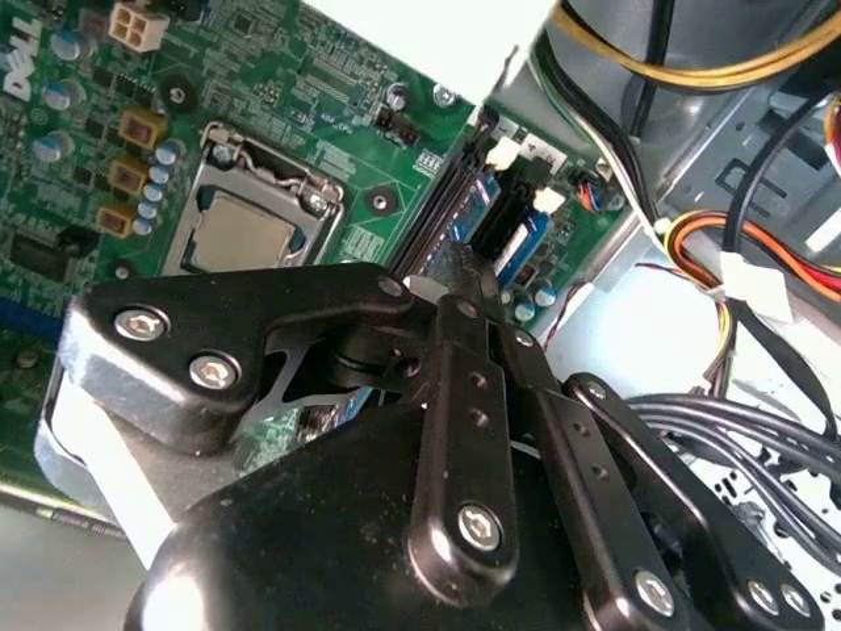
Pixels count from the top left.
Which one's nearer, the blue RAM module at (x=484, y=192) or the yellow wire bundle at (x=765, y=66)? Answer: yellow wire bundle
